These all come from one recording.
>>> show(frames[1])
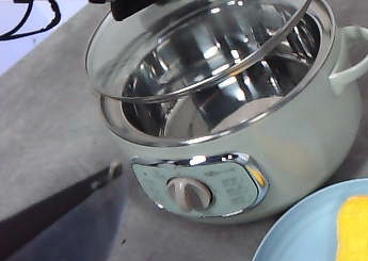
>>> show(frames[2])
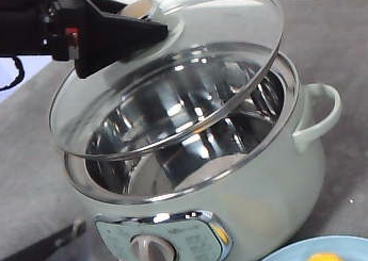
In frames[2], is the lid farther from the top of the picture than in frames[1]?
yes
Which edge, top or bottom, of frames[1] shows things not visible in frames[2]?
bottom
